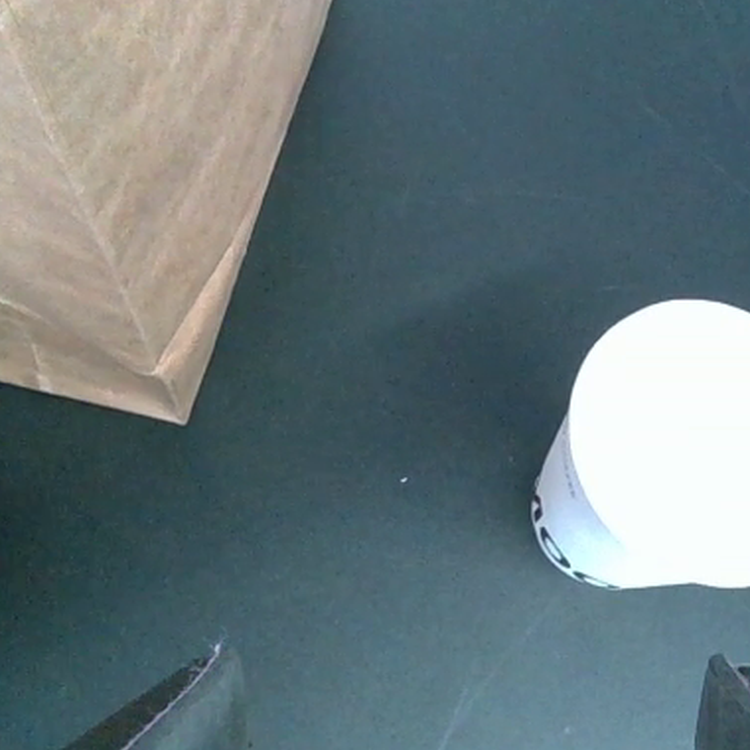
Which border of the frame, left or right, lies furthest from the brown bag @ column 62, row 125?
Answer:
Right.
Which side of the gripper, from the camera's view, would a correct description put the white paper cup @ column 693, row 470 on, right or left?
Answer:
Right.
